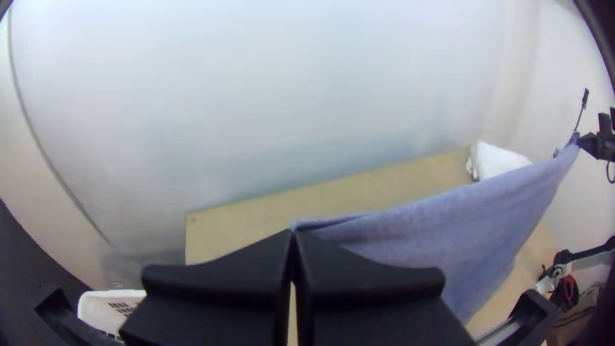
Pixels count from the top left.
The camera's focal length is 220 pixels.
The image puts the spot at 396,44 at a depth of 0.476 m.
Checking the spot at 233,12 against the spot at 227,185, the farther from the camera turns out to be the spot at 227,185.
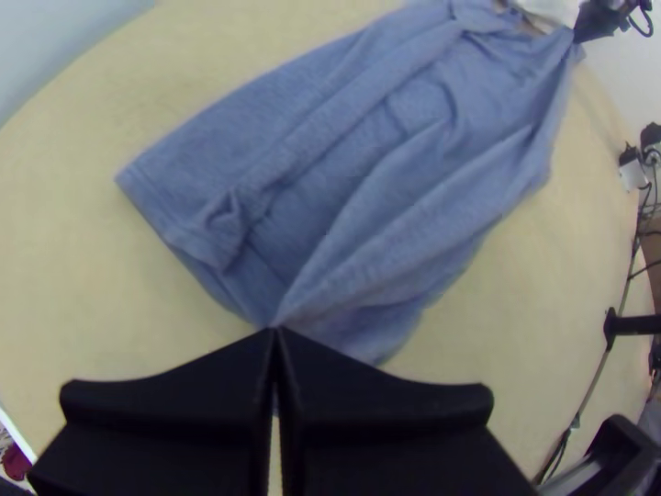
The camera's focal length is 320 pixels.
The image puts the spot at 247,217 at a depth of 0.228 m.
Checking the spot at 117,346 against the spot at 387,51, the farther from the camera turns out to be the spot at 387,51.
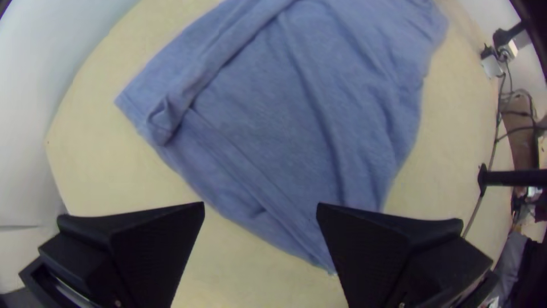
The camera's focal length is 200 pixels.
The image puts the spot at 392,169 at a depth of 0.203 m.
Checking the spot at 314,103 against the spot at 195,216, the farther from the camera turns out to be the spot at 314,103.
